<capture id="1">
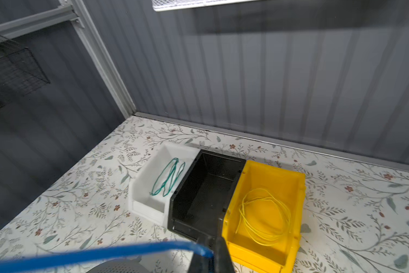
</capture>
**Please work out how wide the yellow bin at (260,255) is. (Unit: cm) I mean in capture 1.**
Close to 12.4 centimeters.

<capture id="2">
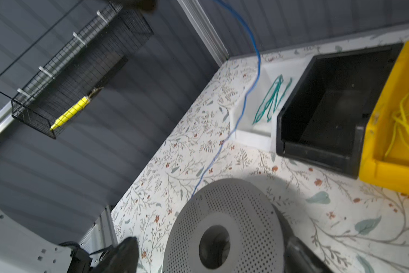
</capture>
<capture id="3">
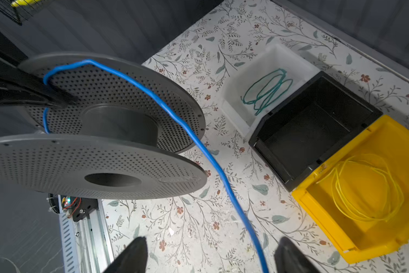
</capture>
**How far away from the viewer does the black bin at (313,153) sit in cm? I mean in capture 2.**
Close to 27.6 centimeters.

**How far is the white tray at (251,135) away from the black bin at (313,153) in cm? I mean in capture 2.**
Looks like 12.5 centimeters.

